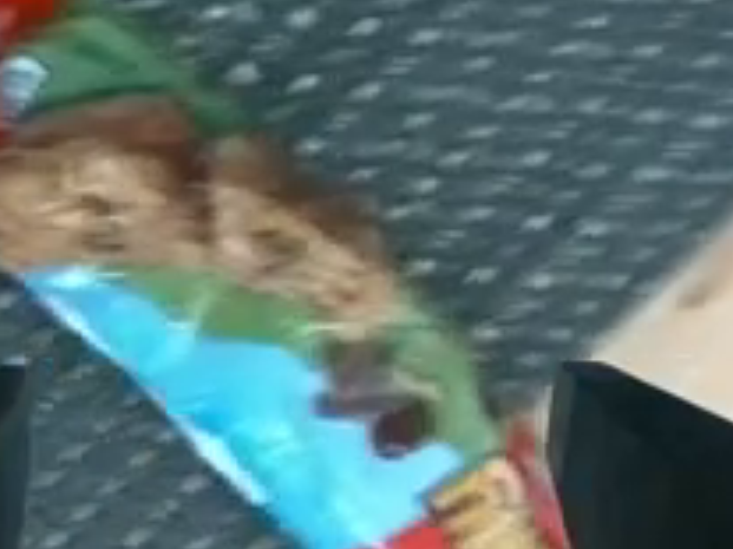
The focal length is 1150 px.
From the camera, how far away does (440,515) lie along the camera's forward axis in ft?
0.478

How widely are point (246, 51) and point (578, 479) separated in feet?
0.239

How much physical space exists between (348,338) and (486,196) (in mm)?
36

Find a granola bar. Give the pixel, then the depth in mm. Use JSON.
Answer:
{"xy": [263, 363], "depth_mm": 136}

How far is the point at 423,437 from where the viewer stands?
0.469 feet

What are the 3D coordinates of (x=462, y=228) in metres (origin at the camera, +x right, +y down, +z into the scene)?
(0.012, -0.006, 0.163)

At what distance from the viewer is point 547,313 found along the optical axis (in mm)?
169

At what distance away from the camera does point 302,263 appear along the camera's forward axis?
0.134 m

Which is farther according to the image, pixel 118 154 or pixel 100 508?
pixel 100 508

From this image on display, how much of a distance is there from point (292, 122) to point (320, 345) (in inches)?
1.28

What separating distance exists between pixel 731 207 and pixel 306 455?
7.4 cm

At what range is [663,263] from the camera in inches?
6.82

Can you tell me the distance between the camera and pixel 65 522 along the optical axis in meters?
0.153

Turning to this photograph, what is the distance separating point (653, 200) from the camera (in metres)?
0.171

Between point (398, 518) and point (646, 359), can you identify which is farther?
point (646, 359)

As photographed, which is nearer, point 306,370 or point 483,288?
point 306,370

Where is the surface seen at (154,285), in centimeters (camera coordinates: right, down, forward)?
(-2.5, 0.1, 13.1)

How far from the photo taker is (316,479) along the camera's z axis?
0.142m
